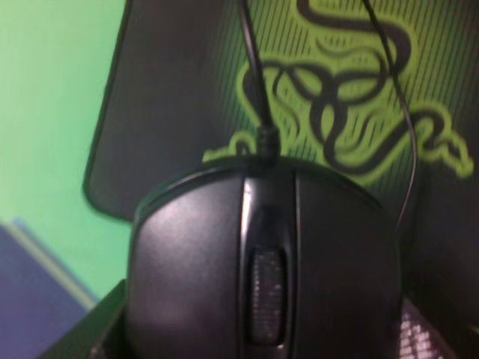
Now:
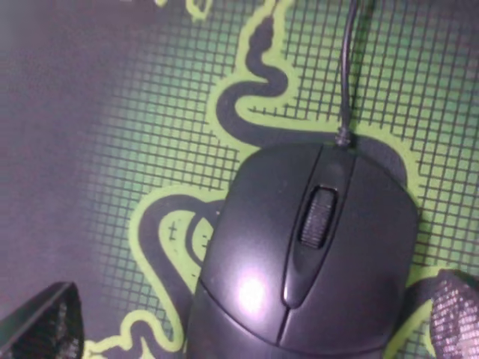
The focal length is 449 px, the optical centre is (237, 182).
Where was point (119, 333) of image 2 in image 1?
[228, 145]
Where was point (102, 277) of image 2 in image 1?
[219, 110]
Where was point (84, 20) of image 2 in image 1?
out of view
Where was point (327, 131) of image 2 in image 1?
[366, 17]
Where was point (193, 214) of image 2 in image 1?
[278, 70]
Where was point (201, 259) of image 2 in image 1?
[282, 98]
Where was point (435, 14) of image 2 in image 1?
out of view
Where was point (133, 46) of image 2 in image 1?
out of view
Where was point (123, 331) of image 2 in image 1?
[231, 144]
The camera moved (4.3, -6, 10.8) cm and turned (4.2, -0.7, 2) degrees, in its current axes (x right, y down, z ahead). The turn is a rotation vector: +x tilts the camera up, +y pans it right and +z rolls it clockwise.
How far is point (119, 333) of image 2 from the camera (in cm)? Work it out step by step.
In image 1: (228, 145)
Lens distortion: small
Without the rotation = (228, 145) rotated by (-4.2, 0.7, -2) degrees = (233, 178)
Shift in y = 178 − 333 = -155 px
Pixels from centre = 178 − 182 = -4 px
Depth = (focal length × move down − pixels from centre × move ahead) / shift = (449 × (-6) − (-4) × 10.8) / (-155) = (-2694 − (-43.2)) / (-155) = -2650.8 / (-155) = 17.1 cm
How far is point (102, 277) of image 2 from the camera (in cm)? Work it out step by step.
In image 1: (219, 110)
Lens distortion: small
Without the rotation = (219, 110) rotated by (-4.2, 0.7, -2) degrees = (223, 144)
Shift in y = 144 − 277 = -133 px
Pixels from centre = 144 − 182 = -38 px
Depth = (focal length × move down − pixels from centre × move ahead) / shift = (449 × (-6) − (-38) × 10.8) / (-133) = (-2694 − (-410.4)) / (-133) = -2283.6 / (-133) = 17.2 cm
